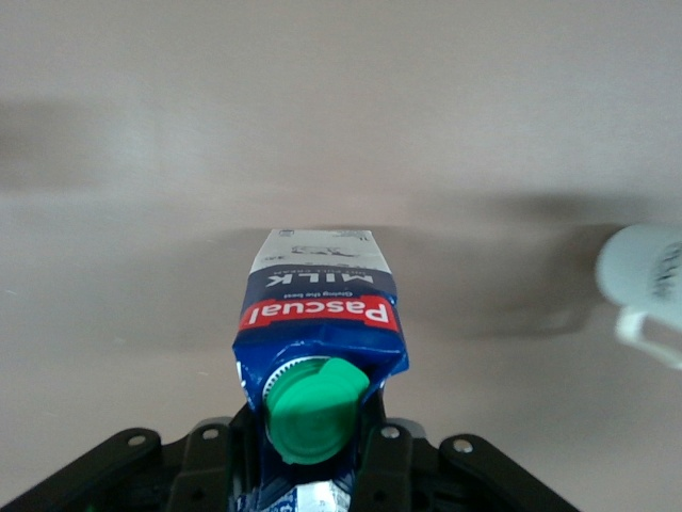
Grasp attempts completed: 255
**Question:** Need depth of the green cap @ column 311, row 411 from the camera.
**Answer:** It's about 12.0 centimetres away.

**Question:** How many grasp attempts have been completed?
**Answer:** A total of 255 grasp attempts have been completed.

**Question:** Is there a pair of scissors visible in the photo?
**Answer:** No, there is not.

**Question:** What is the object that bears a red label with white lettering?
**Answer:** It is a carton of Pascual milk.

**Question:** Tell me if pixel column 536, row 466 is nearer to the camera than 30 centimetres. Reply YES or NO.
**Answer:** NO

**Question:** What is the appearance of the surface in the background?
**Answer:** It is a plain, pale greyish-beige surface with soft shadows on it.

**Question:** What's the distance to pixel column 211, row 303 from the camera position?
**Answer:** Roughly 38.4 centimetres.

